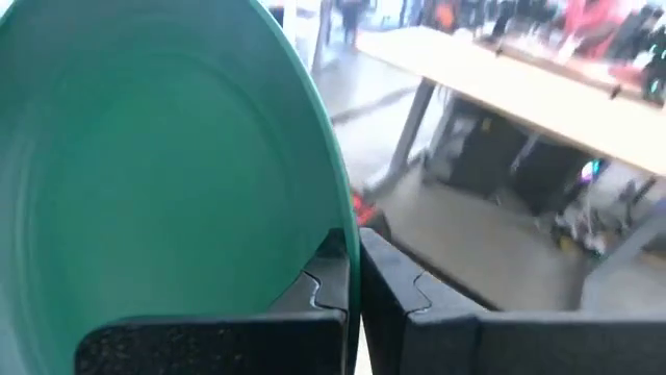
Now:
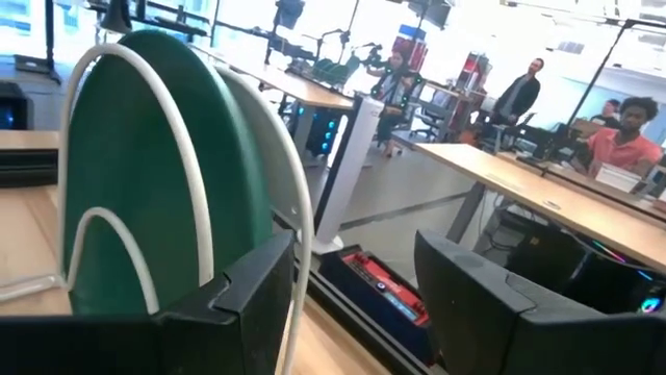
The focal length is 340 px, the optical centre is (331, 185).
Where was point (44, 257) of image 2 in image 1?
out of view
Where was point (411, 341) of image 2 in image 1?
hidden
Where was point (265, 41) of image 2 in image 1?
out of view
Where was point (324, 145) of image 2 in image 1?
hidden
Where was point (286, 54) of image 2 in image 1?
out of view
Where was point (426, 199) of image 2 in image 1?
[394, 90]
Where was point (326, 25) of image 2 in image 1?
out of view
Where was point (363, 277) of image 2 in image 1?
hidden
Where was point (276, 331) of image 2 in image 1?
on the gripper
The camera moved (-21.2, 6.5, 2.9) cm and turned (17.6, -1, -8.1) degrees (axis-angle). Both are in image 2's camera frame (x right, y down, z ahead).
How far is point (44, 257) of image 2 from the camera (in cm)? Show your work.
In image 1: out of view, so can't triangulate
Estimated depth ≈ 33.4 cm
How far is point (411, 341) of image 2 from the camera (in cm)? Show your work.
In image 1: hidden, so can't triangulate
Estimated depth ≈ 111.6 cm
